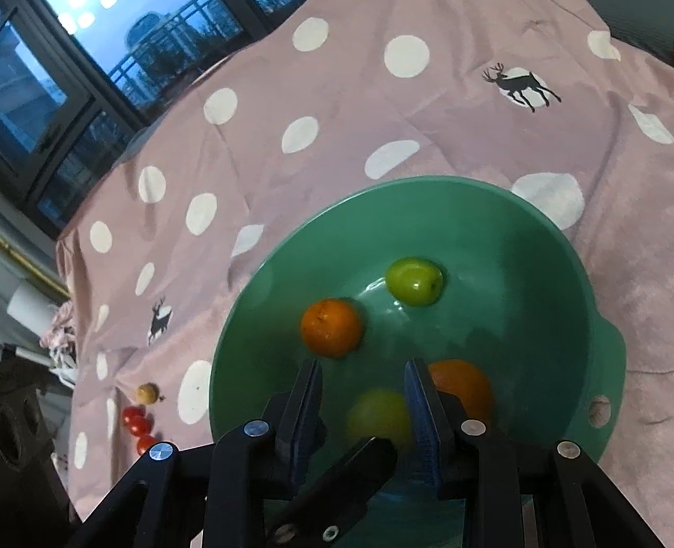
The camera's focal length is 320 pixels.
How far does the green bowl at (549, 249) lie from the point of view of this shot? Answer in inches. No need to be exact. From where the picture was taken, the green bowl at (549, 249) is about 5 inches away.
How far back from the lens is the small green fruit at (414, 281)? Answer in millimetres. From where the picture was taken, the small green fruit at (414, 281) is about 210 millimetres away.
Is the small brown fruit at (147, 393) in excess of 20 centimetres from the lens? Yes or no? Yes
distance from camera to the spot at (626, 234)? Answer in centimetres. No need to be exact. In this image, the depth of the spot at (626, 234) is roughly 16 centimetres.
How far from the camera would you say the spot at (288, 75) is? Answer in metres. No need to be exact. The spot at (288, 75) lies at roughly 0.46 metres from the camera.
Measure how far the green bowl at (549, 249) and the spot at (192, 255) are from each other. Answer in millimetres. From the green bowl at (549, 249) to the spot at (192, 255) it is 471 millimetres.
